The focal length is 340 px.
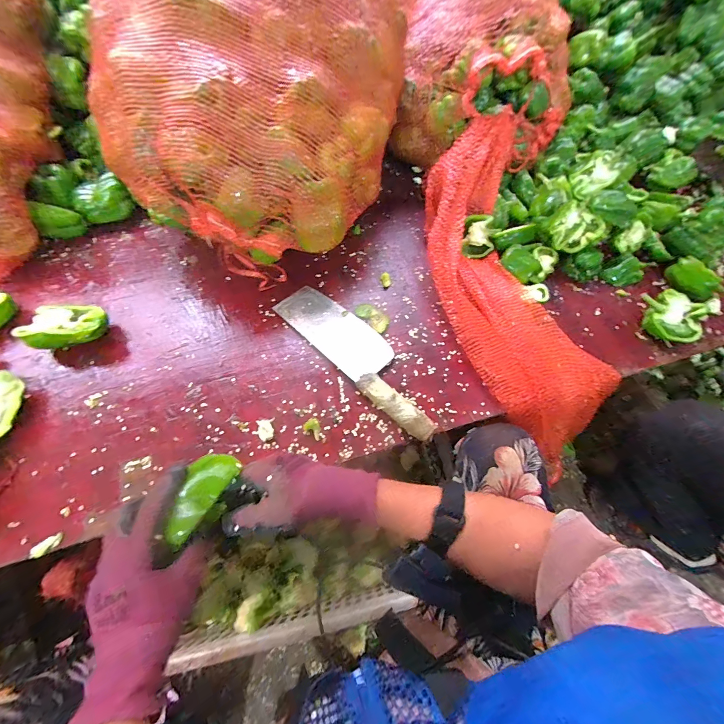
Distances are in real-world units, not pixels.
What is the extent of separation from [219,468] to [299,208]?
1.201 ft

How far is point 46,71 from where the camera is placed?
0.59 meters

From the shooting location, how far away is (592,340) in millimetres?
561

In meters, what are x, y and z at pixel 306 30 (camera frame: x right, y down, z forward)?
(-0.075, -0.445, 0.452)

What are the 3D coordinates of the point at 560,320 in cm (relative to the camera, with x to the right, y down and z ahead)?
(34.5, -7.1, 58.6)

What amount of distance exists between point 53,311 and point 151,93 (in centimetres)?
33.6

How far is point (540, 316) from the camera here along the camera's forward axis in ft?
1.74

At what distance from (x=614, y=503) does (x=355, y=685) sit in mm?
652

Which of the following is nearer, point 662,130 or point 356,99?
point 356,99

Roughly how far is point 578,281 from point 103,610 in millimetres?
758

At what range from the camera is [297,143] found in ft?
1.48

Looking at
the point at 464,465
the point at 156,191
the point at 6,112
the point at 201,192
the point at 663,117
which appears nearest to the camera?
the point at 464,465

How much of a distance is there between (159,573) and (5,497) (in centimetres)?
32.3

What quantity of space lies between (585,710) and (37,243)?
928 millimetres

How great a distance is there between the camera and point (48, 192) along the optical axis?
0.59 m

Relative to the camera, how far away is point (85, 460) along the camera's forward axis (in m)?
0.44

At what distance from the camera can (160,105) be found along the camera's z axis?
41.9cm

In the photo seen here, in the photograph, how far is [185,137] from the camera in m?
0.41

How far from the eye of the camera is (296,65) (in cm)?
44.6

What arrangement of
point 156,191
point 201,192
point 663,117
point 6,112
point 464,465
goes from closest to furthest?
point 464,465, point 201,192, point 156,191, point 6,112, point 663,117

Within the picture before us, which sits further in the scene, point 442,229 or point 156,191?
point 442,229

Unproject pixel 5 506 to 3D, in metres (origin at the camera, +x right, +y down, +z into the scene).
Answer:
(-0.441, 0.178, 0.416)

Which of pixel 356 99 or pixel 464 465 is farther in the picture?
pixel 356 99
